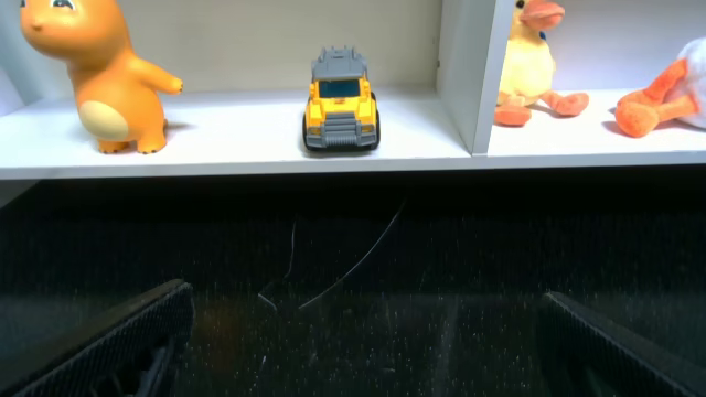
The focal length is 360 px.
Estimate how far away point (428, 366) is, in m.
0.240
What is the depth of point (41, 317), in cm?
29.1
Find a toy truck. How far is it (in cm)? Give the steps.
Pixel: (342, 116)
Edges: (309, 99), (375, 98)
Size in the image = sqrt((375 - 309)^2 + (99 - 98)^2) = 66 px
Physical size: about 5.3 cm
Distance = focal length * physical size / size in the image = 360 * 5.3 / 66 = 28.9 cm
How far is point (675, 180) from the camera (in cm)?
40.6
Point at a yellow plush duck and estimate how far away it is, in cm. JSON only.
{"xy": [531, 66], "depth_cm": 32.8}
